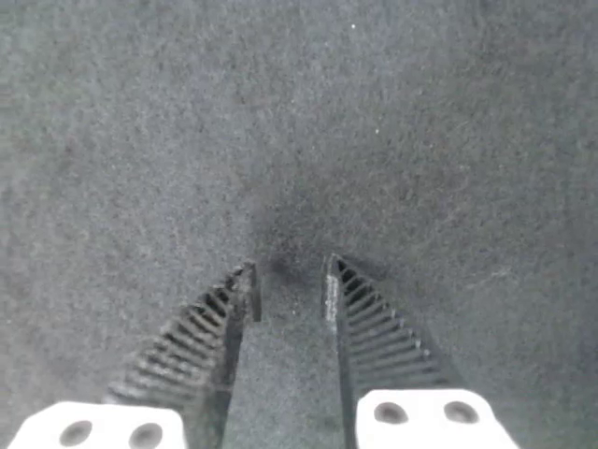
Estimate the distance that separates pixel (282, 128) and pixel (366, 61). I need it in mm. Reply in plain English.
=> It's about 29 millimeters.
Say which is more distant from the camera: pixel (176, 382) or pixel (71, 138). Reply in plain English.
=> Farther: pixel (71, 138)
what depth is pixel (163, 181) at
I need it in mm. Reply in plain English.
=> 125 millimeters or so.
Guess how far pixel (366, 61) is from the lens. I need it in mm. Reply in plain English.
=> About 117 millimeters from the camera.
